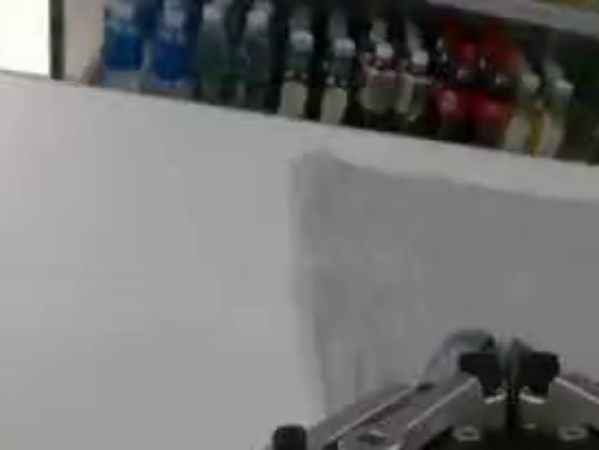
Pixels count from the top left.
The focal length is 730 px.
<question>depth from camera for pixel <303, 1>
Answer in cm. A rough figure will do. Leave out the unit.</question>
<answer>142</answer>
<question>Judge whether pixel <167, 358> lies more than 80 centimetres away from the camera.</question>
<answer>Nope.</answer>
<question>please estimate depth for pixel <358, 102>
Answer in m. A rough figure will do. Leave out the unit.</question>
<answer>1.35</answer>
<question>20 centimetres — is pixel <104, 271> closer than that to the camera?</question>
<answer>Nope.</answer>
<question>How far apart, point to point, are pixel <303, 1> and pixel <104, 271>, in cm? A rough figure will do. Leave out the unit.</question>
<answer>113</answer>
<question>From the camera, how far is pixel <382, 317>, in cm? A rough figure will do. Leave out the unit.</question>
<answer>38</answer>
